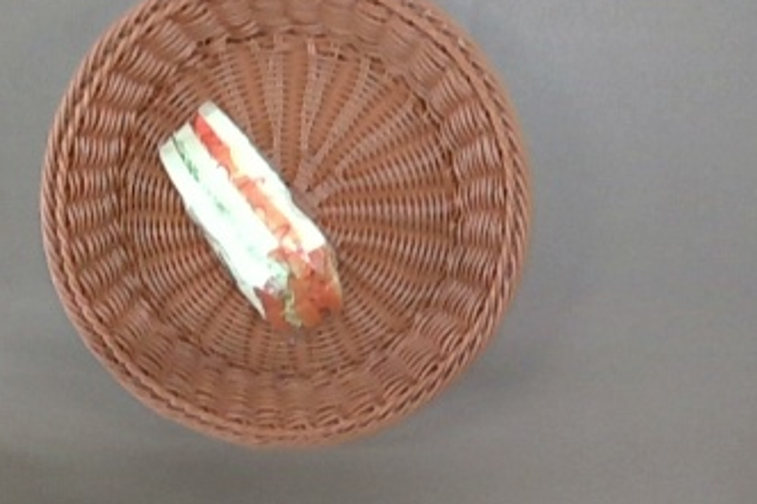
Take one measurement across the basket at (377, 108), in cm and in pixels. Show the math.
Real size ≈ 29.3 cm
Edges: (42, 200), (530, 200)
Size in the image = 530 - 42 = 488 px
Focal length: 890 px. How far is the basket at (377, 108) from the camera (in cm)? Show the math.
Distance = focal length × real size / size in the image = 890 × 29.3 / 488 = 53.4 cm
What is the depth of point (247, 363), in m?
0.591
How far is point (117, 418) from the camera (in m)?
0.615
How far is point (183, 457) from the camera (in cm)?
62.2
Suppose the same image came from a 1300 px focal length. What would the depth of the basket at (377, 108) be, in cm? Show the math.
Distance = focal length × real size / size in the image = 1300 × 29.3 / 488 = 78.1 cm
